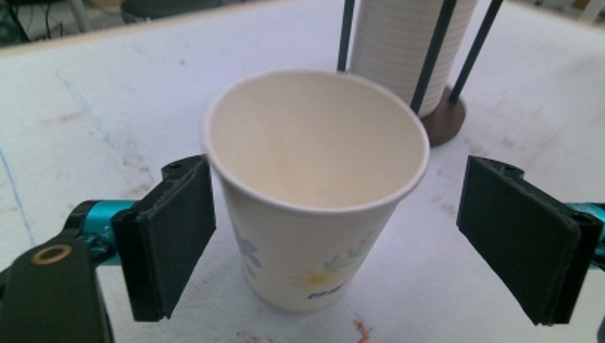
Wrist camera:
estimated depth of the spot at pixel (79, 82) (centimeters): 26
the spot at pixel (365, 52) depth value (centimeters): 22
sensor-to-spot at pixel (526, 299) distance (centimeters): 7
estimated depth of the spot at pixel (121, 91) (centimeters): 26
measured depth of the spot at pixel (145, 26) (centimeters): 35
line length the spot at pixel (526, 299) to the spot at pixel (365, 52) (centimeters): 18
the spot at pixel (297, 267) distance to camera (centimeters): 11
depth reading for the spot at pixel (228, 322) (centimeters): 14
